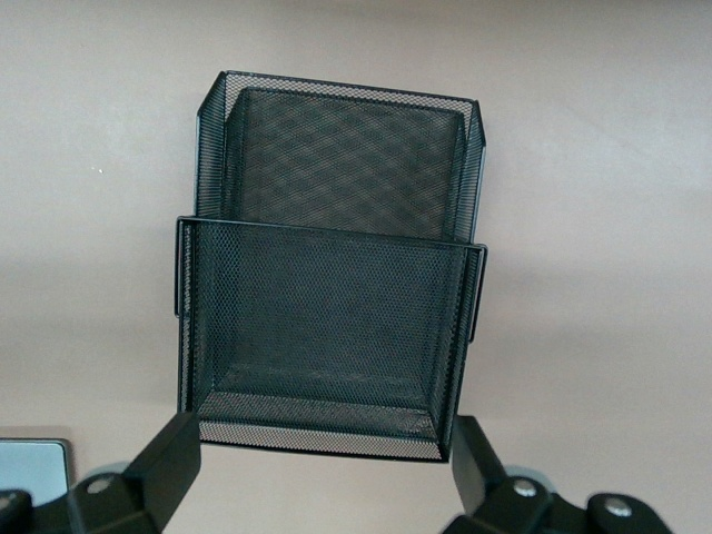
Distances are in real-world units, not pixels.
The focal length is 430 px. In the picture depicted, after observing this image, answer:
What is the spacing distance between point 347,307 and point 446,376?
0.15 m

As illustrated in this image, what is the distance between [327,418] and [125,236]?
314 mm

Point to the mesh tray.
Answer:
[335, 268]

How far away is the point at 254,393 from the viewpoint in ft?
1.63

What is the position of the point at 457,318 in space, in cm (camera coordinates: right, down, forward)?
(9.0, 4.5, 39.1)

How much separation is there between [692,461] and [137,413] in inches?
28.25

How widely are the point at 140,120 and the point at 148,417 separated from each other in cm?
35.9

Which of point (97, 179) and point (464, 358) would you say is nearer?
point (464, 358)

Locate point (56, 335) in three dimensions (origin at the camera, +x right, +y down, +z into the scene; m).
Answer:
(-0.367, 0.081, 0.518)

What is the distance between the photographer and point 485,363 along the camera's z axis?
1.739 feet

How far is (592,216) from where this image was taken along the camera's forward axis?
19.74 inches

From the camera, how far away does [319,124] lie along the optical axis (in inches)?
18.89

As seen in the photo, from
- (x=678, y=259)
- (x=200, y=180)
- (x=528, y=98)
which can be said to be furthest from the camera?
(x=678, y=259)

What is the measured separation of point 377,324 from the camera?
0.51 m

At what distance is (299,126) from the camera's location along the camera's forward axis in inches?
18.90

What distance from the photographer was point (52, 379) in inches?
20.75

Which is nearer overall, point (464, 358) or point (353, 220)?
point (464, 358)

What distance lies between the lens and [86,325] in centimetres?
51.6
